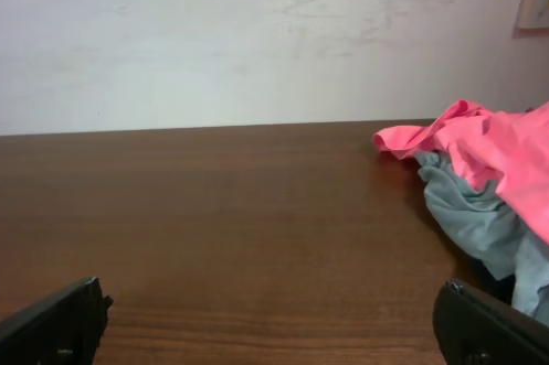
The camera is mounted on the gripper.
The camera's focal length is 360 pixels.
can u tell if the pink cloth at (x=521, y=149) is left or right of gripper Right.
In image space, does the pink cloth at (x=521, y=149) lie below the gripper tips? No.
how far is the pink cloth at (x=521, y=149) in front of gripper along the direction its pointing 0.262 m.
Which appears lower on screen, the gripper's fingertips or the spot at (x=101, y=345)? The spot at (x=101, y=345).
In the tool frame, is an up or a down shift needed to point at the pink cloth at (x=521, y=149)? Down.
